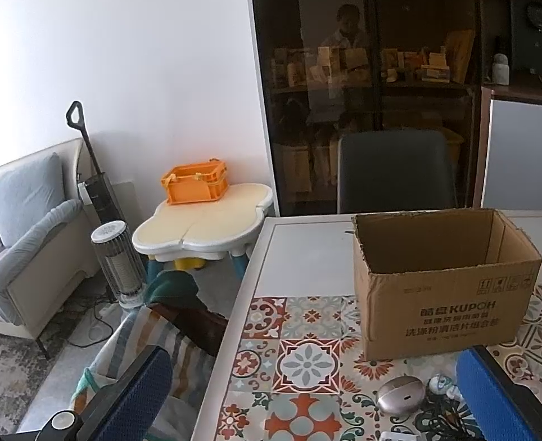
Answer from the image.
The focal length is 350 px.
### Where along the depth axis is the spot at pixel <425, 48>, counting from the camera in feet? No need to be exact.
4

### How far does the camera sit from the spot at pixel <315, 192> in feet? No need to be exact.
5

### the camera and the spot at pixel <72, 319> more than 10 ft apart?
No.

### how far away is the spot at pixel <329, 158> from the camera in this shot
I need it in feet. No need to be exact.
5

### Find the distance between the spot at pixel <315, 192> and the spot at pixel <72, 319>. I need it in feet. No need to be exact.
5

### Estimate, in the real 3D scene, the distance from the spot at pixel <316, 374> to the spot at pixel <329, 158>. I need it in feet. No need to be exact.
4

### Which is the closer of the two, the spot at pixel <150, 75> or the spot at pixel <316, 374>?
spot at pixel <316, 374>

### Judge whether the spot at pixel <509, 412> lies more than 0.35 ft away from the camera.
No.

